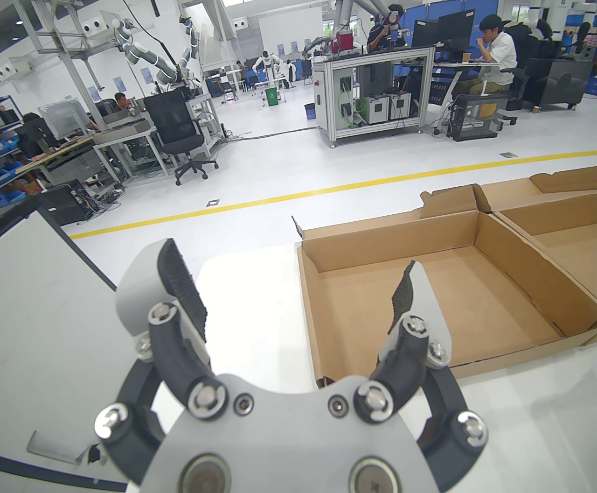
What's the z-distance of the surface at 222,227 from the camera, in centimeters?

194 cm.

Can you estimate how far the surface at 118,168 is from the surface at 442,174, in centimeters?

450 cm.

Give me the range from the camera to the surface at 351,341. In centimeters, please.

30 cm.

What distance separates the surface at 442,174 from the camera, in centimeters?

198 cm.

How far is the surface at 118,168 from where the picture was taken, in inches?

137 in.

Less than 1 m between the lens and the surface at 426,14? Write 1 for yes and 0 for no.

0

